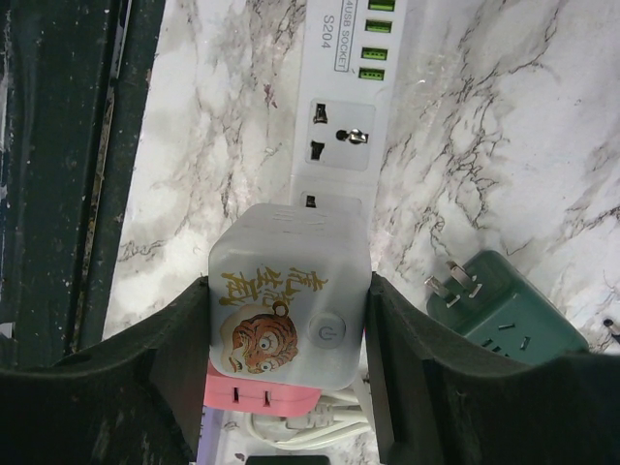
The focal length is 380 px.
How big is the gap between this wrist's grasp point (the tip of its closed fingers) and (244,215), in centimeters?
3.6

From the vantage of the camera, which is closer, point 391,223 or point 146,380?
point 146,380

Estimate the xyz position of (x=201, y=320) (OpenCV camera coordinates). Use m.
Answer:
(-0.032, 0.025, 0.110)

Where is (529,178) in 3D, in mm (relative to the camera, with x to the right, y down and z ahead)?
(128, -33, 222)

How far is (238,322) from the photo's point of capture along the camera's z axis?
0.135 meters

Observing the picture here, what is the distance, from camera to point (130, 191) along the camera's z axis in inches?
10.35

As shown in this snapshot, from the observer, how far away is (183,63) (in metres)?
0.231

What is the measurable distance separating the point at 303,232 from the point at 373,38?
110mm

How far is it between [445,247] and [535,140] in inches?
3.15

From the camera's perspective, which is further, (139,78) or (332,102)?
(139,78)

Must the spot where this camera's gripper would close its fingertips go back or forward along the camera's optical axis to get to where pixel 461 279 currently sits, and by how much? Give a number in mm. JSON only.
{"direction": "forward", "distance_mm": 60}

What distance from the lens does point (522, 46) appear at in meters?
0.203

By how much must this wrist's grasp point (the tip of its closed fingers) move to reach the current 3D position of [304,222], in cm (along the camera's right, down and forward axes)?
(0.2, -2.5, 0.4)

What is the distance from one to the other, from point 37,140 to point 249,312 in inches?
9.15

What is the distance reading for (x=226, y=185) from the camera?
0.251 metres

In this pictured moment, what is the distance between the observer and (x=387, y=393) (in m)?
0.099

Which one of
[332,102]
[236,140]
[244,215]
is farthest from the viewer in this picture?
[236,140]

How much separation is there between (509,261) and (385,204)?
0.283 feet

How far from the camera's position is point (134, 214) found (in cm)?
26.8

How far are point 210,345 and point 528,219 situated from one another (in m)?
0.202

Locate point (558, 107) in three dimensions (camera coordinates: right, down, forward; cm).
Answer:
(13.6, -7.1, 20.9)

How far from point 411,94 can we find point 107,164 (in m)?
0.212

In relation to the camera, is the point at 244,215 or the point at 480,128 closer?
the point at 244,215

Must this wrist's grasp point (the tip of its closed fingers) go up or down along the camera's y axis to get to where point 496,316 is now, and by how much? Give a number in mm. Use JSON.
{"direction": "down", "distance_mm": 22}

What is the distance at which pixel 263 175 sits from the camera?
0.806 ft

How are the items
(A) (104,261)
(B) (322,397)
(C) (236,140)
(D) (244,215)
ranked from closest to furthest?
1. (D) (244,215)
2. (C) (236,140)
3. (B) (322,397)
4. (A) (104,261)

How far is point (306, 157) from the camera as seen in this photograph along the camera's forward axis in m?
0.209
